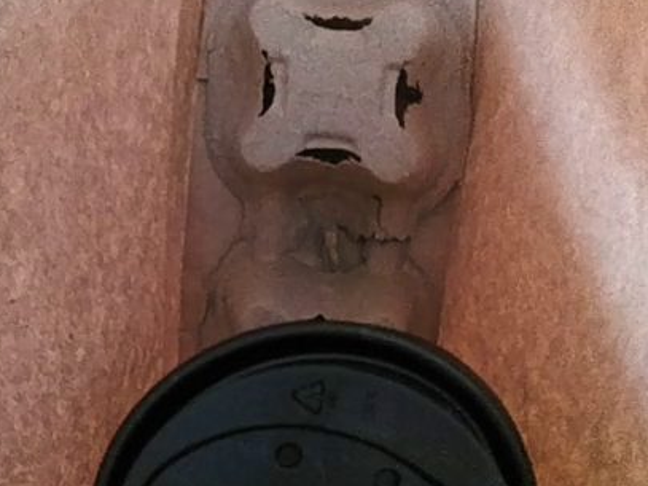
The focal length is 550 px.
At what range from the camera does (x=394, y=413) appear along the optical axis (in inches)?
3.28

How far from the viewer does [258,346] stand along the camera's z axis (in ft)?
0.298

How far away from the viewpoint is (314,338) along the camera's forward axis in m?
0.091

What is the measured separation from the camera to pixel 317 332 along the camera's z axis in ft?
0.300

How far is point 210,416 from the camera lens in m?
0.083
